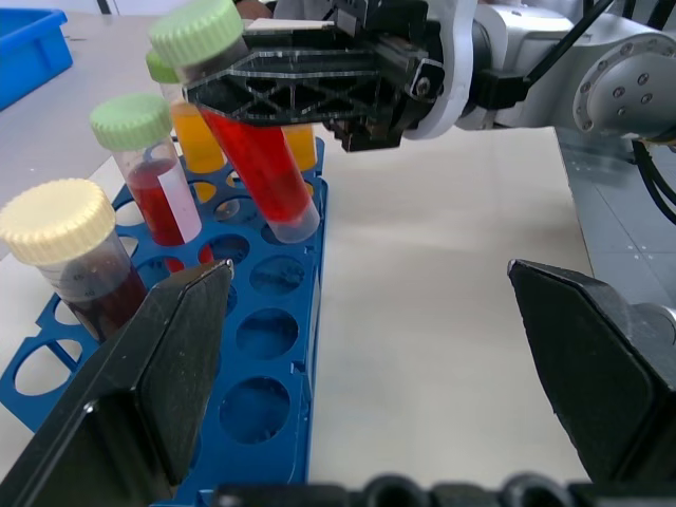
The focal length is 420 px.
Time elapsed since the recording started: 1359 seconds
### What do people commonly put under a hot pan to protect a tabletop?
A trivet or heat mat

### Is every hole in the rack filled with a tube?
No, several are empty.

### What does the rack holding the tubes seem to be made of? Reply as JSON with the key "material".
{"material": "plastic"}

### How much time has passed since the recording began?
1359 seconds have passed since the recording began.

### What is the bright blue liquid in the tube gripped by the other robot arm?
The liquid in that gripped tube is bright red, not blue, and the photo doesn't show what it is.

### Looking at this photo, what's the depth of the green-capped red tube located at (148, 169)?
approx. 189 millimetres

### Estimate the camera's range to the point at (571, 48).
approx. 189 millimetres

